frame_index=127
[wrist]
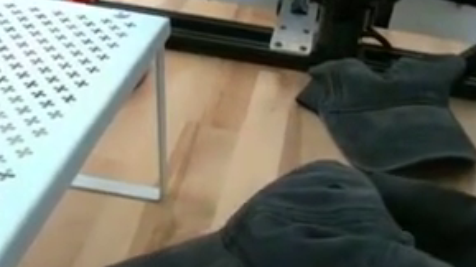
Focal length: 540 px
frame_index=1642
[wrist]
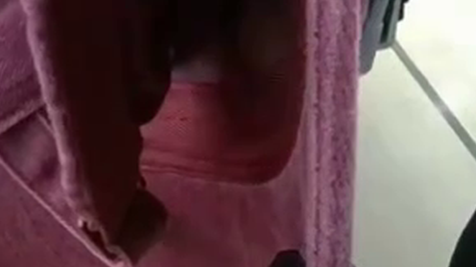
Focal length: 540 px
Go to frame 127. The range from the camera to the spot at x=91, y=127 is 26 centimeters.
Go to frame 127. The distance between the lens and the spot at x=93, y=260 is 39 centimeters.
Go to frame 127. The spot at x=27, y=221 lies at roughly 21 centimeters from the camera.
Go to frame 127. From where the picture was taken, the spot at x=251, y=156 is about 51 centimeters away.
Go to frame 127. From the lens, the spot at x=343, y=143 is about 52 centimeters away.
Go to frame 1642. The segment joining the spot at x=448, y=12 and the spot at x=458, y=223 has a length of 162 centimeters.
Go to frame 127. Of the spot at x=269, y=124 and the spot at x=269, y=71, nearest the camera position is the spot at x=269, y=124.
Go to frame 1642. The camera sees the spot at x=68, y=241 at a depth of 16 centimeters.
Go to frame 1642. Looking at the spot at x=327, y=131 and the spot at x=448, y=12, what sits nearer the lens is the spot at x=327, y=131.
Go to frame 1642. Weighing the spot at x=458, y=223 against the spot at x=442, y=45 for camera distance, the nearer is the spot at x=458, y=223.
